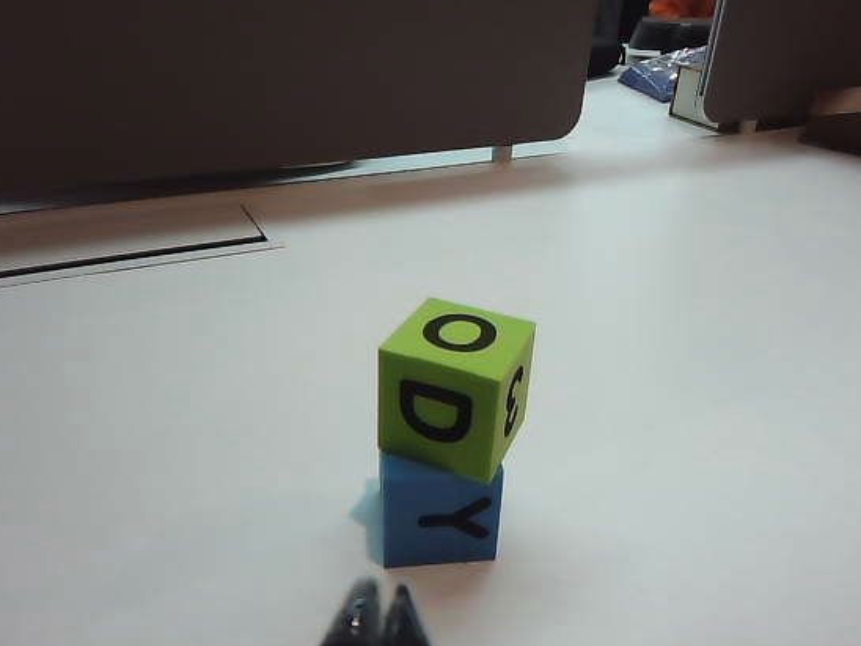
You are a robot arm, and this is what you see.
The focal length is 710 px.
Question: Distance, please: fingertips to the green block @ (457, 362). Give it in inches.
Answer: 7.0

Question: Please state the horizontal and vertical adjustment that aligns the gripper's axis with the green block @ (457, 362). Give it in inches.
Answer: right: 0.3, down: 2.6

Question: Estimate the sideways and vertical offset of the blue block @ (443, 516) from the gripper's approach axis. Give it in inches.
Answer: right: 0.1, down: 5.4

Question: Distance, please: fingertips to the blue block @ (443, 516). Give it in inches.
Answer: 8.3

